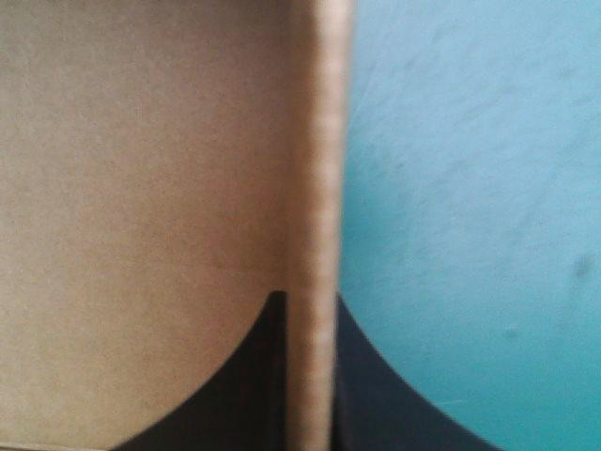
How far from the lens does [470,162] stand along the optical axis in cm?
19.1

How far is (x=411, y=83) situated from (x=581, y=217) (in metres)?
0.091

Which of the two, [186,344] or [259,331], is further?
[186,344]

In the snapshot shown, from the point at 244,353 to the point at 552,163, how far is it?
159 millimetres

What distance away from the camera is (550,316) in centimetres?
20.4

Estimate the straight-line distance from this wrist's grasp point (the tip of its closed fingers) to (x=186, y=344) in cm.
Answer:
7.3

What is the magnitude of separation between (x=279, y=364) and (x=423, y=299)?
0.135 m

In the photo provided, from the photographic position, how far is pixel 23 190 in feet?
0.554

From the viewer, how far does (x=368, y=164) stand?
193mm

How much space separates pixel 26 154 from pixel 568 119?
0.205 m

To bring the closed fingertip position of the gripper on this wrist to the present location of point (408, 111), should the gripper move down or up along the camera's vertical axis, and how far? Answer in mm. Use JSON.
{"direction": "up", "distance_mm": 69}

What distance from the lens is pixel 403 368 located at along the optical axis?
0.688 feet

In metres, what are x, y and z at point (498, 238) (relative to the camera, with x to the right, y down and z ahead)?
(0.084, 0.015, 0.198)

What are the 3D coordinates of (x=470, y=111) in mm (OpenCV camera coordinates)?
(68, -37, 187)

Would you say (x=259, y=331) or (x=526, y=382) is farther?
(x=526, y=382)

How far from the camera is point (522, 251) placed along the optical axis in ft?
0.653

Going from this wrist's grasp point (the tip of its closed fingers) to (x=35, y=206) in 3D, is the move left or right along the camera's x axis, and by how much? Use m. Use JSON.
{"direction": "left", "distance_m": 0.097}

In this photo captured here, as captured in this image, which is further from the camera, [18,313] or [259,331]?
[18,313]

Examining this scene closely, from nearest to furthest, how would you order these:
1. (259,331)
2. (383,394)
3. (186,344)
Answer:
(383,394) → (259,331) → (186,344)

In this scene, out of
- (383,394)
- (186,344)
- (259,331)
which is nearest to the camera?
(383,394)

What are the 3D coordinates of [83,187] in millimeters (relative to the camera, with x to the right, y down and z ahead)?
(-77, -6, 167)

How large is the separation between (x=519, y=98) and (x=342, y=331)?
13.6 centimetres

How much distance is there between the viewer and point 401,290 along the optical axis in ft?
0.670

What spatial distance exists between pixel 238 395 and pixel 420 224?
0.140m

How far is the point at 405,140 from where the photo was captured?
0.624 feet

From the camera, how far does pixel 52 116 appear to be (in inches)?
6.39

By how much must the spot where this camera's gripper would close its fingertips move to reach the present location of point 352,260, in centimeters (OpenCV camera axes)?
(2.2, -0.7, 8.0)
